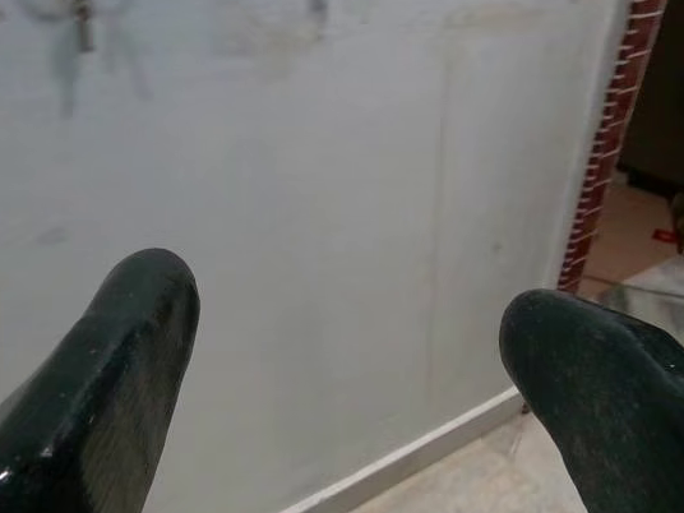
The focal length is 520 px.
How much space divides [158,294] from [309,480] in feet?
2.759

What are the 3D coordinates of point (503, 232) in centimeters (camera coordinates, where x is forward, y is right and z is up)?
(84.9, 26.0, 3.9)

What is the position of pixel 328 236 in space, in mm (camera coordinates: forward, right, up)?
(642, -17, 25)

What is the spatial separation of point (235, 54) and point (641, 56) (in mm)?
632

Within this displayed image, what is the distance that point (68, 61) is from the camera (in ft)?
1.345

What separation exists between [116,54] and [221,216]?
0.184 m

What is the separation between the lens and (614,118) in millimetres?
827

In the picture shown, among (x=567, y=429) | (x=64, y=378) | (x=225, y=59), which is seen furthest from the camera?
(x=225, y=59)

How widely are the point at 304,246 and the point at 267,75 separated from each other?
20.5 centimetres

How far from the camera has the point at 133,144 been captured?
467 millimetres

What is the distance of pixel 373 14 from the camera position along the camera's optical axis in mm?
541

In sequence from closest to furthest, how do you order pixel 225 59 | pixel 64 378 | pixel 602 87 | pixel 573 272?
pixel 64 378 → pixel 225 59 → pixel 602 87 → pixel 573 272

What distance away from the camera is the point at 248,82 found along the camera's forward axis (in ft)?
1.642

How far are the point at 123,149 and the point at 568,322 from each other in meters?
0.458

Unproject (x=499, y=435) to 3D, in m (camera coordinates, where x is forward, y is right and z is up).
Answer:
(1.076, 0.325, -0.371)

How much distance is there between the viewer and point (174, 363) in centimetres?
8.7

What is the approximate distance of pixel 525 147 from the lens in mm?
793

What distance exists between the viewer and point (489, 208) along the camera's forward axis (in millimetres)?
808

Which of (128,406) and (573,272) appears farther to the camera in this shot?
(573,272)

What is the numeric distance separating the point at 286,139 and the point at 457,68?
0.792ft

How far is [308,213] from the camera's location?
0.608m

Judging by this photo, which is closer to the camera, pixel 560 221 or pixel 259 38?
pixel 259 38

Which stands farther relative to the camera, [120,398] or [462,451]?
[462,451]
